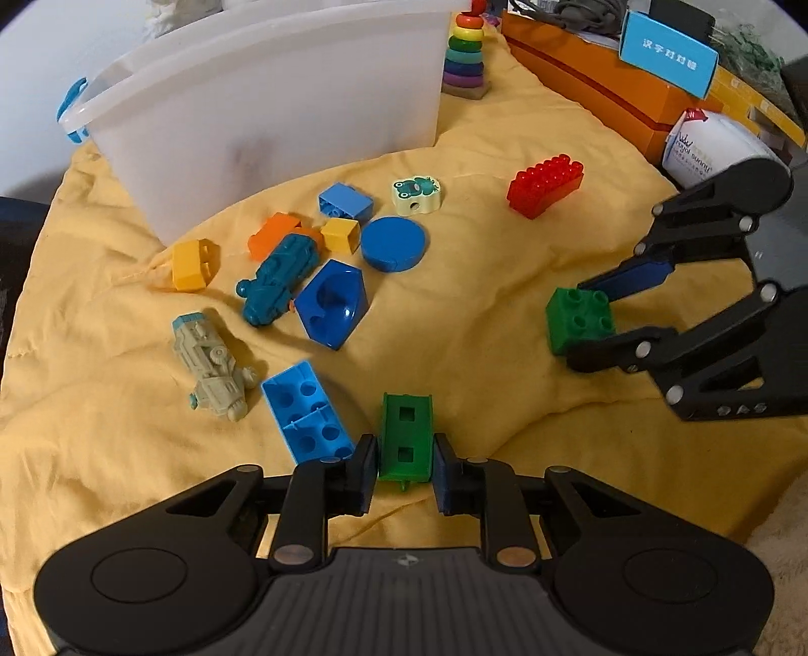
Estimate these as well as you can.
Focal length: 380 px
Carrying the teal train at (281,280) to the red brick at (546,184) means a horizontal move to the right in the frame.
If the teal train at (281,280) were picked up and set down at the orange box at (581,76), it would have traveled across the image to the right.
The depth of the orange box at (581,76) relative to the teal train at (281,280), from the camera's perspective: farther.
Along the camera's depth axis, the orange box at (581,76) relative to the green brick at (578,313) is farther.
The way the light blue brick at (306,412) must go, vertically in the frame, to land at the teal train at (281,280) is up.
